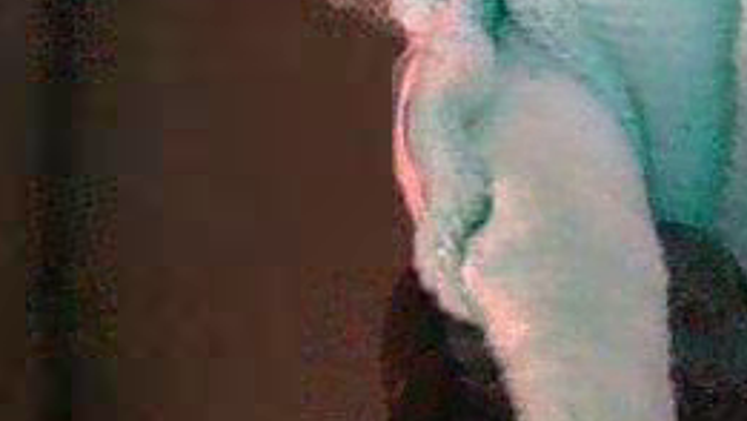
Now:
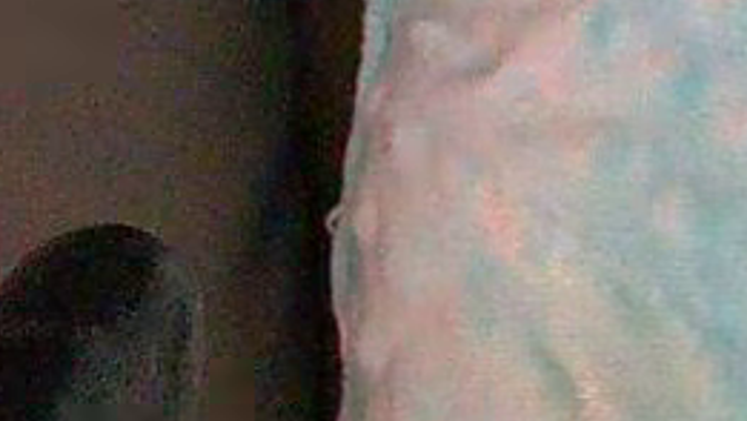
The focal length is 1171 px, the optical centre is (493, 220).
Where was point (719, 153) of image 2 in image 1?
out of view
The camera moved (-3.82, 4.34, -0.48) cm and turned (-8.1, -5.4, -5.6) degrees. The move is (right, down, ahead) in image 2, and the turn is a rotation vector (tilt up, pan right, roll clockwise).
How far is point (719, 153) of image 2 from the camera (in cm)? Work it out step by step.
Match in image 1: out of view, so can't triangulate
Estimated depth ≈ 22.5 cm
